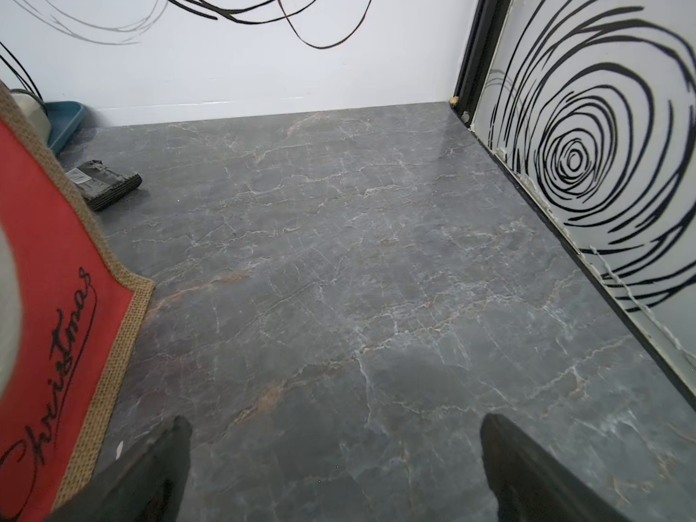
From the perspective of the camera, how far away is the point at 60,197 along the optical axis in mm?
165

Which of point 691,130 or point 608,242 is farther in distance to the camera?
point 608,242

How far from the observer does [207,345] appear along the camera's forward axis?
8.04 inches

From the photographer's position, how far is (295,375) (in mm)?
195

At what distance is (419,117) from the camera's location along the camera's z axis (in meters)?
0.418

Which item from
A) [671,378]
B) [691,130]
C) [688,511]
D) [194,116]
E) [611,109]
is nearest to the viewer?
[688,511]

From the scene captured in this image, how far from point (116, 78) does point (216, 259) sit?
343 mm

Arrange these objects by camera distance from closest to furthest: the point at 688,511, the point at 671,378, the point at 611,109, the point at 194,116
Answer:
the point at 688,511, the point at 671,378, the point at 611,109, the point at 194,116

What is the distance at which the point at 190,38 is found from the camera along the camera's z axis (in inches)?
15.09

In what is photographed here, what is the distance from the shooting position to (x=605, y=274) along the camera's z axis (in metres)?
0.306

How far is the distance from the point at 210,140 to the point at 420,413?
370 millimetres

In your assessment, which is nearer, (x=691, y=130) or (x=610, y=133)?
(x=691, y=130)

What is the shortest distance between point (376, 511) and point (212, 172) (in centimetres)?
32.3

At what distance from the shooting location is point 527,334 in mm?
218

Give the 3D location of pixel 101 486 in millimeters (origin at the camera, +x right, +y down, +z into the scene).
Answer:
(-54, 46, 63)

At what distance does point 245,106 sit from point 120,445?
1.391 feet

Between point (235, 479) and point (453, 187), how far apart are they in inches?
11.72

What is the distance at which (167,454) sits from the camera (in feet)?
0.262

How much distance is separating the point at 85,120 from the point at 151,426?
0.462 m

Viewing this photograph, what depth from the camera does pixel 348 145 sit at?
0.373 metres

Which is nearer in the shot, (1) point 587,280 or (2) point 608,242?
(1) point 587,280

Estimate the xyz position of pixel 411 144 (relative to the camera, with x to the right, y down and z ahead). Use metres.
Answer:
(0.078, -0.135, 0.376)

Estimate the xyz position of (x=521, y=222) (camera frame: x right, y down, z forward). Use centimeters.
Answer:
(16.3, -3.4, 29.0)
